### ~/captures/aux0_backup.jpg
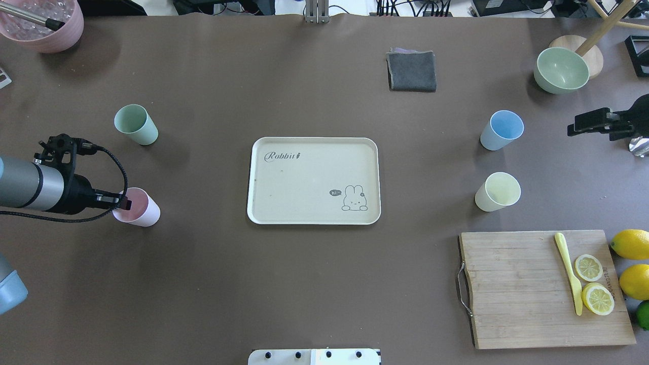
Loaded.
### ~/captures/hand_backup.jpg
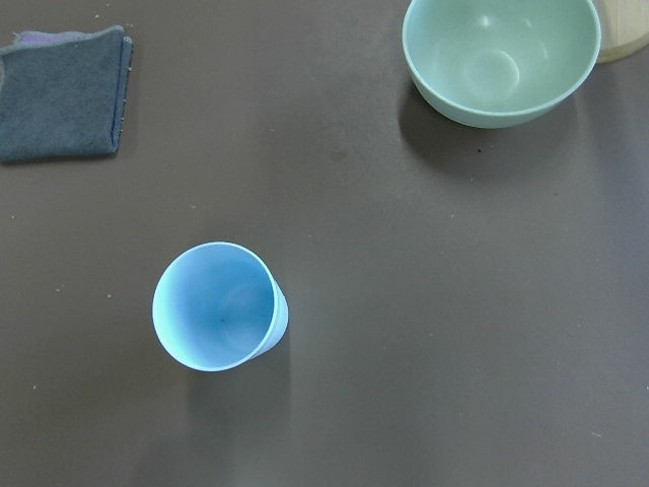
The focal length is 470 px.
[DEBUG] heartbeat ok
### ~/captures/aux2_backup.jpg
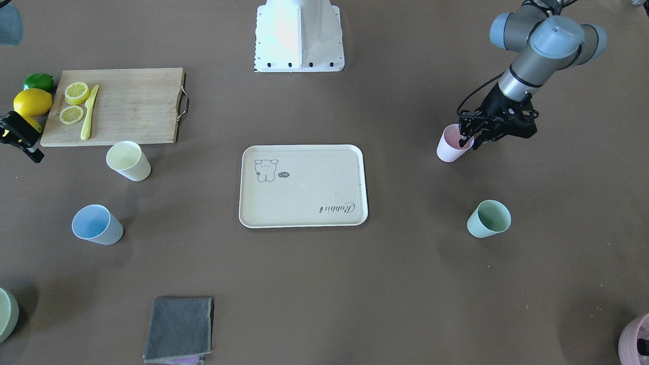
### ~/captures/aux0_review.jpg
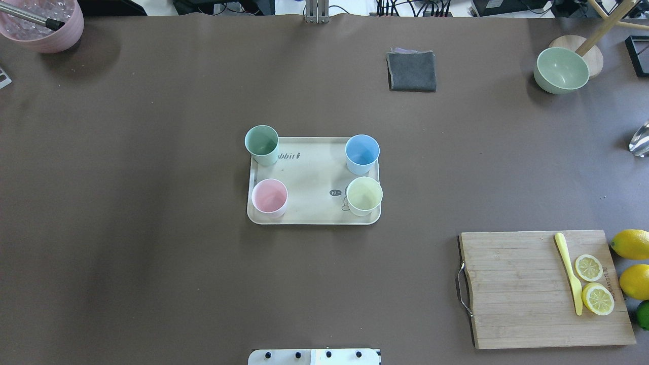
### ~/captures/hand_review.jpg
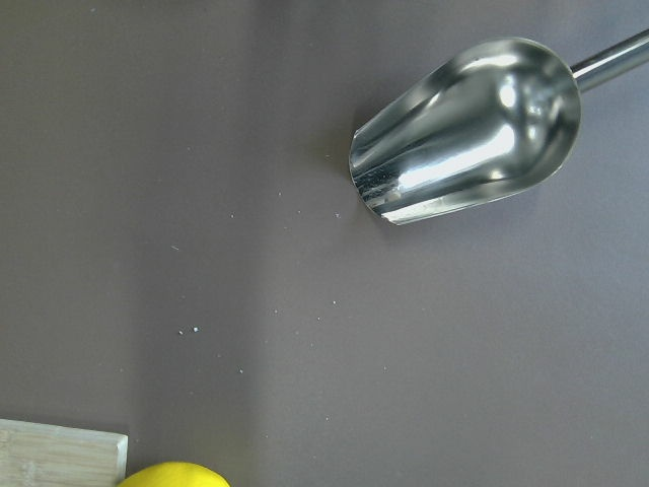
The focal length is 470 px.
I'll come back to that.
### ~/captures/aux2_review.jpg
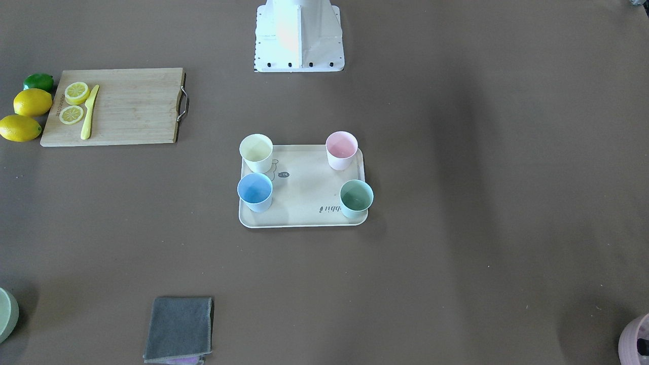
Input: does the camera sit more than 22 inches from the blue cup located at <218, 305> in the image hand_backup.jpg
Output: no
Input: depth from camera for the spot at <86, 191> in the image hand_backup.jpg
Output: 15.9 inches, roughly.
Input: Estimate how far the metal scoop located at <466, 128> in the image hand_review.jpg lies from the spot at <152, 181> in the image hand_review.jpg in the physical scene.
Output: roughly 8.7 inches
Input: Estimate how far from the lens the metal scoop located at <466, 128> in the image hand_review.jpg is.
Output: The metal scoop located at <466, 128> in the image hand_review.jpg sits about 12.2 inches away.
